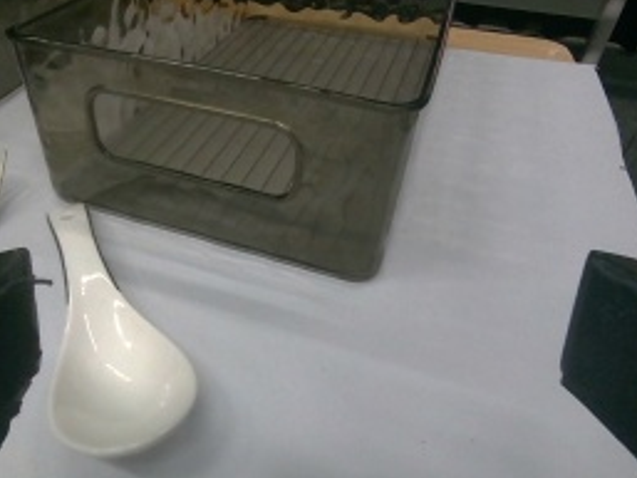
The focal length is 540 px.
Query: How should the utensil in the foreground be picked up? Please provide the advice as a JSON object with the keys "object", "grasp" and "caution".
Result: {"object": "white spoon", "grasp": "hold it gently by the handle", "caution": "avoid dropping it or squeezing it hard, as it may chip"}
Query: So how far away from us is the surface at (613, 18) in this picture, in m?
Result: Along the camera's viewing axis, the surface at (613, 18) is 1.462 m out.
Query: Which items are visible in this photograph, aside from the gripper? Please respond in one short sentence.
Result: A smoky transparent bin and a glossy white spoon are resting on a white surface.
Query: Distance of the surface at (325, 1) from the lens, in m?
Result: Relative to the camera, the surface at (325, 1) sits at a depth of 0.412 m.
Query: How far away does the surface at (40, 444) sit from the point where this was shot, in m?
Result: The camera's distance to the surface at (40, 444) comes out to 0.151 m.
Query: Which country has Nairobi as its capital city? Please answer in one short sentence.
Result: Nairobi is the capital city of Kenya.
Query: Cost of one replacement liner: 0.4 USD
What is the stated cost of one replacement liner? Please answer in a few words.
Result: 0.4 USD
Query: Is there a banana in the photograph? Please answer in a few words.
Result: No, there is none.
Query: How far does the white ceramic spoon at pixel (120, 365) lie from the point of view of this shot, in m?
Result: The camera's distance to the white ceramic spoon at pixel (120, 365) comes out to 0.163 m.
